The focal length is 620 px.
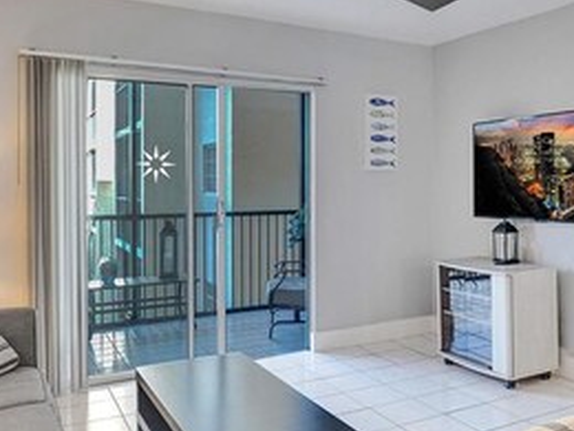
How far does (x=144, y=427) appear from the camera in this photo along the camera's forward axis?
3.10 metres

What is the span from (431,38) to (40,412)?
384 centimetres

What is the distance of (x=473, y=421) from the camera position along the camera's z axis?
331 cm

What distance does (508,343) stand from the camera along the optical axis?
12.4 ft

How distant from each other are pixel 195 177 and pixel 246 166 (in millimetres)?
437

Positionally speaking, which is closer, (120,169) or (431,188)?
(120,169)

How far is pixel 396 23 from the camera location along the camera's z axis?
14.5ft

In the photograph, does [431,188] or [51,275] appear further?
[431,188]

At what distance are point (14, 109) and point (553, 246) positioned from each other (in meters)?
3.52

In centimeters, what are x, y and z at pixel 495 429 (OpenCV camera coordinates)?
(110, 111, 317)

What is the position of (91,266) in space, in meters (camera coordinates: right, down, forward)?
(-1.24, 0.32, 4.27)

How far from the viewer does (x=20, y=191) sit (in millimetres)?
3928

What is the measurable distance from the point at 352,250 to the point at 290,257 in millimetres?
506

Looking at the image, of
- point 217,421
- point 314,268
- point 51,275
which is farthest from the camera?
point 314,268

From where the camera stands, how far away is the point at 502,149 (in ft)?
14.0

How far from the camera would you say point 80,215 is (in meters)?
3.99

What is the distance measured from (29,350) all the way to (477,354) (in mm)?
2684

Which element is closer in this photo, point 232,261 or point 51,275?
point 51,275

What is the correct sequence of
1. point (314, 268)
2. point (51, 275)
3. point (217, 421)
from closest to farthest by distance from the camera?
point (217, 421) < point (51, 275) < point (314, 268)

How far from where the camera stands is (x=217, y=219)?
14.9 ft

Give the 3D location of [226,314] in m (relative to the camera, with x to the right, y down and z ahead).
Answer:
(-0.42, 0.72, 4.73)

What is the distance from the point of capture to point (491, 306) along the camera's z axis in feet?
12.9

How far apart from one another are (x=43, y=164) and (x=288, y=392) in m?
2.12
